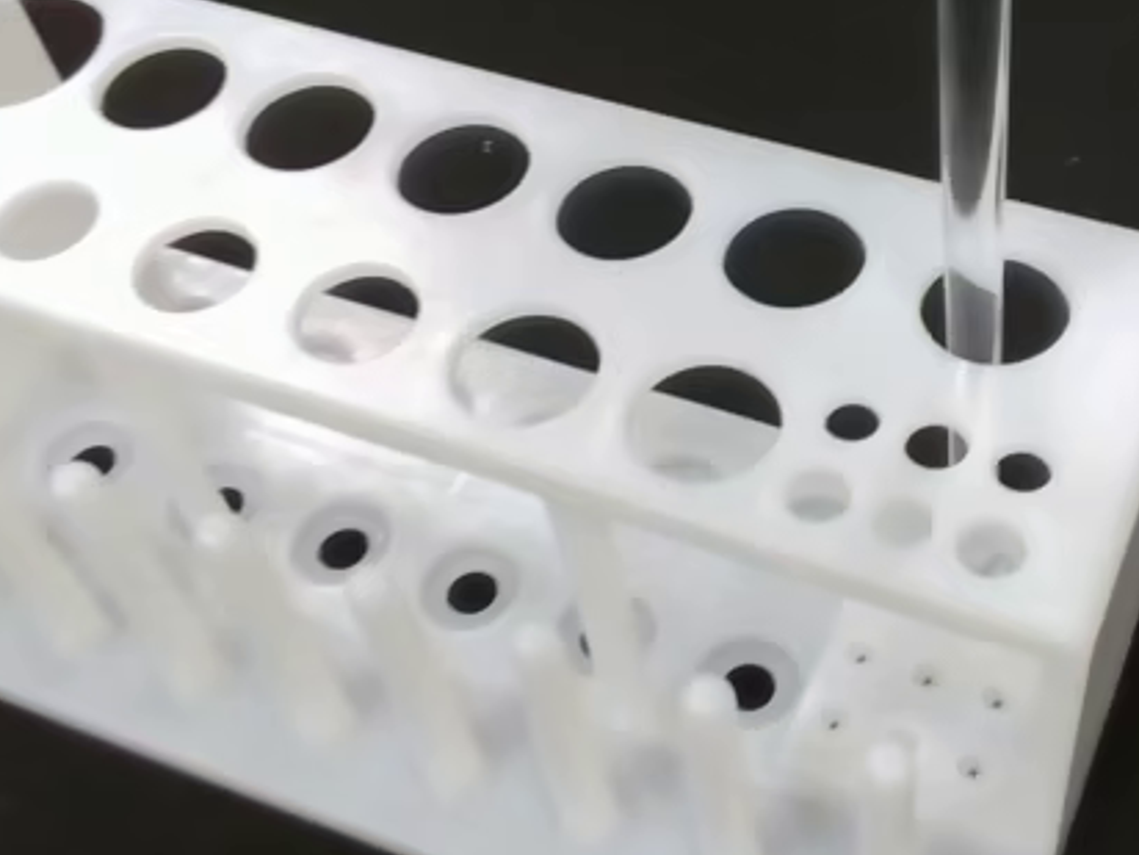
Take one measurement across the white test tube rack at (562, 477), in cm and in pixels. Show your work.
Actual span ~ 13.2 cm
Opposite edges: (380, 844), (567, 92)
Span in pixels = sqrt((567 - 380)**2 + (844 - 92)**2) = 775 px
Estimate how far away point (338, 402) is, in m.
0.241
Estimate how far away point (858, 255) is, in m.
0.260
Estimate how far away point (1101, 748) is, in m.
0.297
